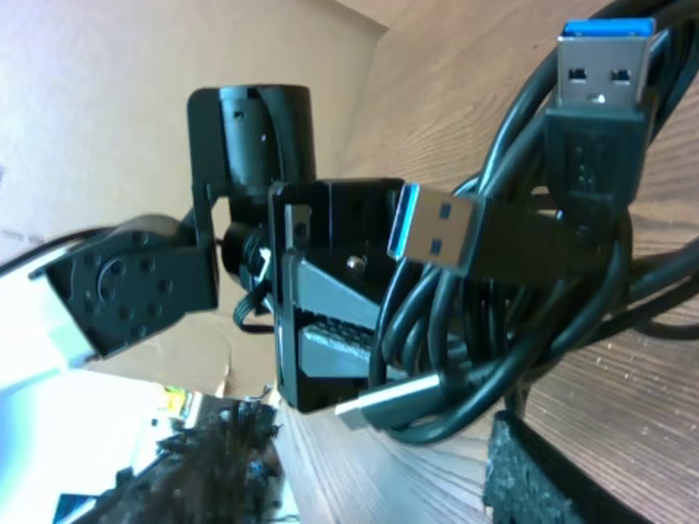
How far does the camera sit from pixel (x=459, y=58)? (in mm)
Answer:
545 mm
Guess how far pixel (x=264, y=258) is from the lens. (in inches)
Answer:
9.4 in
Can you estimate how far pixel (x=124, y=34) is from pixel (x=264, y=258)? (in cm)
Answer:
75.6 cm
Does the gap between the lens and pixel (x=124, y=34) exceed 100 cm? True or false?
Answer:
false
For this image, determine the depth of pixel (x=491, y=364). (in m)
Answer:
0.098 m
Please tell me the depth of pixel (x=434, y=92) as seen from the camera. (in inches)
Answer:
23.2 in
